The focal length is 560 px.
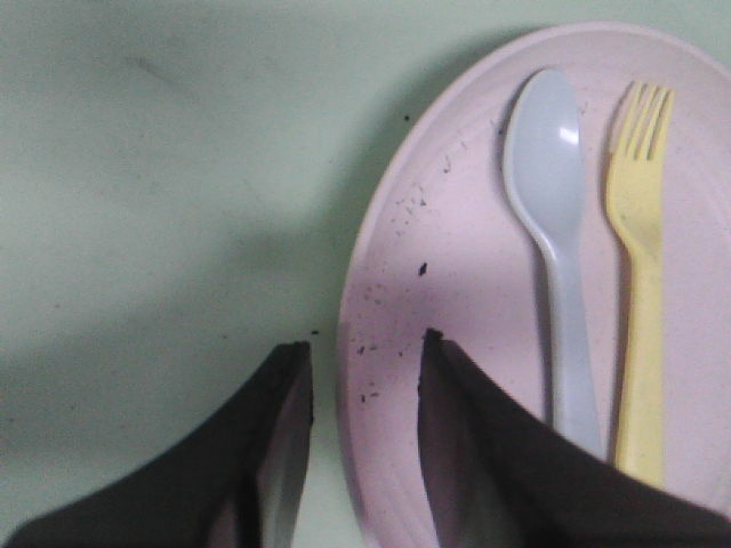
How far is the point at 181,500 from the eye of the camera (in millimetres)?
64

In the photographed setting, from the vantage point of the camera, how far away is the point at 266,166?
0.153 m

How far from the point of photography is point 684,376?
21.0 cm

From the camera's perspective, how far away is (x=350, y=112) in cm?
16.4

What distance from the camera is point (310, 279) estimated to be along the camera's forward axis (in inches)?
6.16

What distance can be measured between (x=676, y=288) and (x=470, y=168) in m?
0.099

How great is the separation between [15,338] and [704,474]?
0.228m

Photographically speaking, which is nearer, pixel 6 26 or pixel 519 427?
pixel 519 427

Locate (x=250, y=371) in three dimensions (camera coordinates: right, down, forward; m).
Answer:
(-0.031, 0.033, 0.149)

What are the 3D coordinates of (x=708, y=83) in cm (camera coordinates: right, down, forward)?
(11.5, -5.5, 19.0)

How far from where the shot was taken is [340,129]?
16.2 centimetres

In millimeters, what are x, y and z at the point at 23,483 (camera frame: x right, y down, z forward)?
(-77, 53, 127)

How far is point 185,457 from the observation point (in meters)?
0.074

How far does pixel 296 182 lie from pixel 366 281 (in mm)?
34

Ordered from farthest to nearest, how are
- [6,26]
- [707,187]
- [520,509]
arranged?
1. [707,187]
2. [6,26]
3. [520,509]

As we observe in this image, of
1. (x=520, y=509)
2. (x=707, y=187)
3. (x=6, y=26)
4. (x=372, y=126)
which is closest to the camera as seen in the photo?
(x=520, y=509)

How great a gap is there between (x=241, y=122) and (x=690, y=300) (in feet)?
0.576

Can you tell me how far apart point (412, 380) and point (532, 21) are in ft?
0.419

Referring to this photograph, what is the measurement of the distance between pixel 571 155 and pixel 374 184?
66 mm

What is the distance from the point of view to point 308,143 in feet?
0.519

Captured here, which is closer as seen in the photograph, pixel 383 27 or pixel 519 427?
pixel 519 427

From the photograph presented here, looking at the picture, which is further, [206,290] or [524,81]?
[524,81]

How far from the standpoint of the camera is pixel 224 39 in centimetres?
15.0
